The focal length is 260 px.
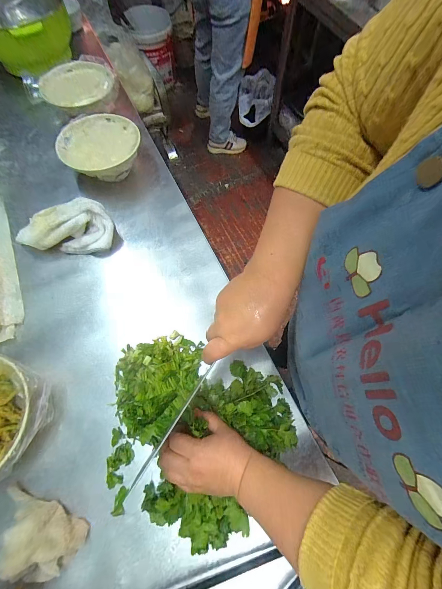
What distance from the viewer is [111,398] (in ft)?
1.386

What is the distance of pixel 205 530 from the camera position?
1.129ft

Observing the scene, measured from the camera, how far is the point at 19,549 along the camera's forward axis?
0.315 meters

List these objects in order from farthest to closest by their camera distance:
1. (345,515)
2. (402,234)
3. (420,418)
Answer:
(345,515) > (402,234) > (420,418)

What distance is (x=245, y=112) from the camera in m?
1.593

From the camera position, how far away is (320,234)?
23.9cm

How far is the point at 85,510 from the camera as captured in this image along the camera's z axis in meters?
0.369

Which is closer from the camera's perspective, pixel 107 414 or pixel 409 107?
pixel 409 107

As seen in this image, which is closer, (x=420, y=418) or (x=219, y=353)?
(x=420, y=418)

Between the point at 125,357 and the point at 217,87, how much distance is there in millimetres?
1497

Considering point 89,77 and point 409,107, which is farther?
point 89,77

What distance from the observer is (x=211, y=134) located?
162.0 cm

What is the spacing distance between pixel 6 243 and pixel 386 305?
0.642 meters

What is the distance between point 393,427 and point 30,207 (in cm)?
69.2

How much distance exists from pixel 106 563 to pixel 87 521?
0.182ft

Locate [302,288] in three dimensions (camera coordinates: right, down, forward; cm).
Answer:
(8.7, -0.6, 28.1)

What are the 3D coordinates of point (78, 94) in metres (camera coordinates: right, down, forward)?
(-0.332, -0.466, 0.619)

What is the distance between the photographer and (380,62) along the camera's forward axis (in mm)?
189

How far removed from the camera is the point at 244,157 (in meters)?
1.802

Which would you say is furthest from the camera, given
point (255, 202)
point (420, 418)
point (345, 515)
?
point (255, 202)

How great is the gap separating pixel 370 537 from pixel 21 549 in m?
0.386

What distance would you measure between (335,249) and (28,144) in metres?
0.748

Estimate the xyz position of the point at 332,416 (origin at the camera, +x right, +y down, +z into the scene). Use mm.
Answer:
(101, 111, 238)
